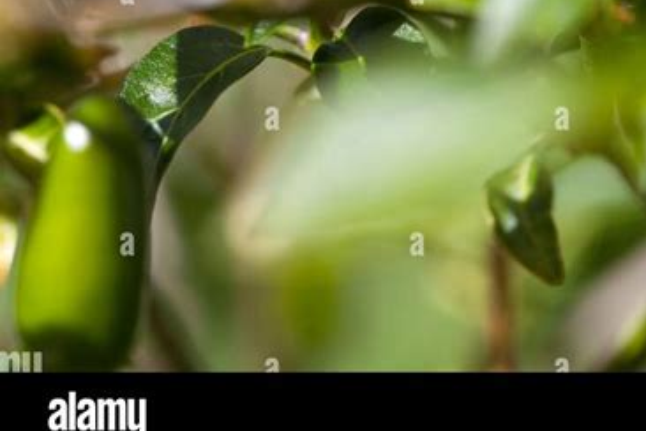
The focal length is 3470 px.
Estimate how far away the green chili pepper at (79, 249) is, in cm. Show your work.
Edge pixels: (102, 95), (67, 370)
Real size ≈ 2.8 cm
Size in the image = √((102 − 67)² + (370 − 95)²) = 277 px
Distance from the camera = focal length × real size / size in the image = 3470 × 2.8 / 277 = 35.1 cm
